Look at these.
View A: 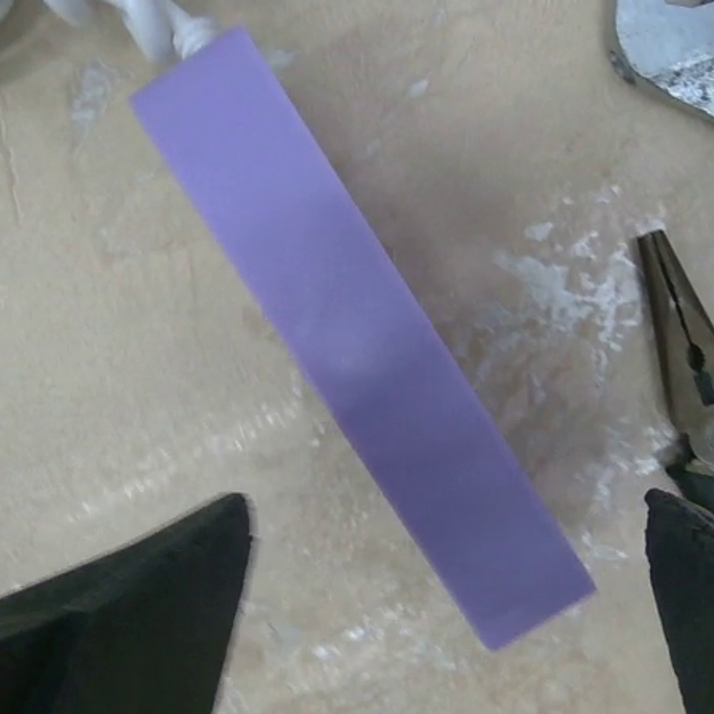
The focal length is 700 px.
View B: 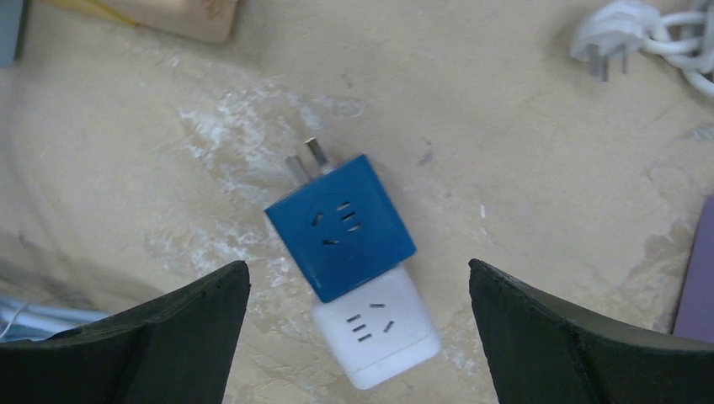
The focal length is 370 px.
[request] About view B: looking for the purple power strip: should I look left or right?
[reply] right
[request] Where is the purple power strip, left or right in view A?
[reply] left
